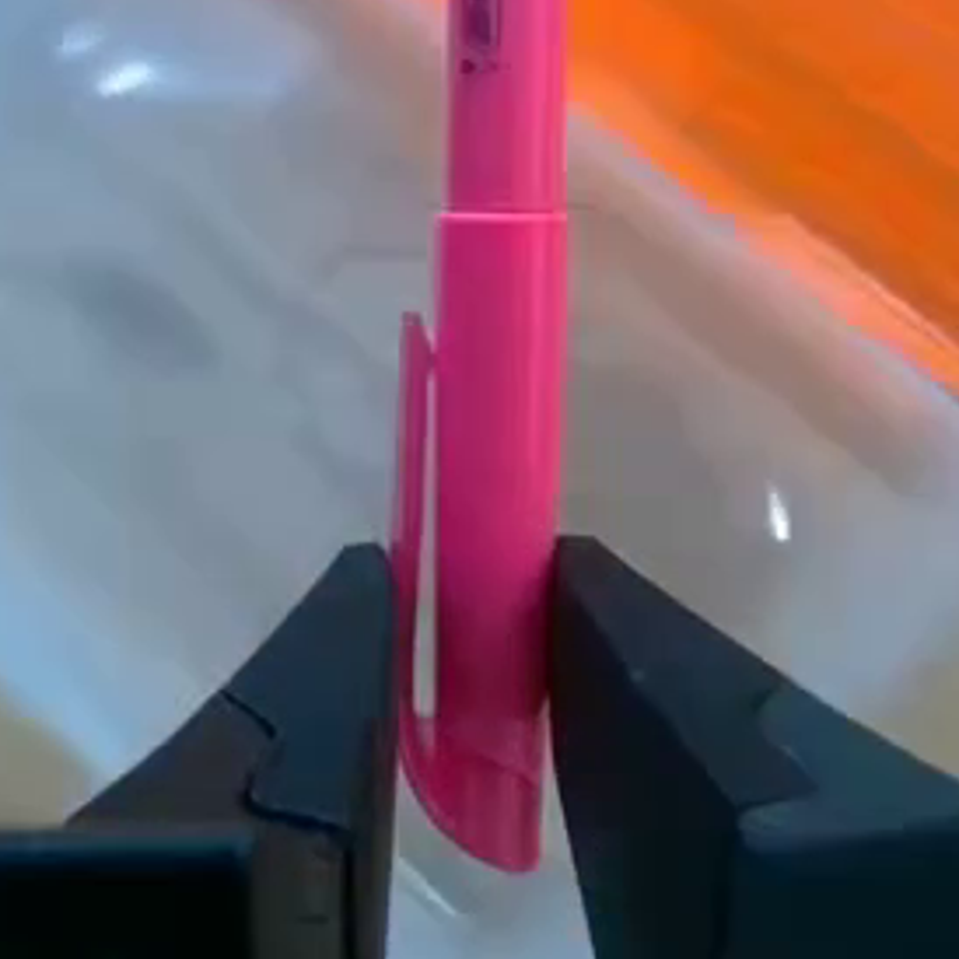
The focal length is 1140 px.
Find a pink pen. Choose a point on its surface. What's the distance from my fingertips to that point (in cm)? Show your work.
Where the fingertips would meet: pixel (471, 594), depth ≈ 10.9 cm
Pink pen: pixel (498, 292), depth ≈ 9.9 cm
Ahead = object depth - fingertip depth = 9.9 - 10.9 = -1.0 cm
Right of the fingertips ≈ 0.1 cm
Down from the fingertips ≈ -2.8 cm
Distance = sqrt(ahead^2 + right^2 + down^2) = sqrt((-1.0)^2 + 0.1^2 + (-2.8)^2) = 3.0 cm
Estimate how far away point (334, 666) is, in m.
0.078
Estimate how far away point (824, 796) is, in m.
0.061
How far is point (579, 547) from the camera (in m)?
0.103
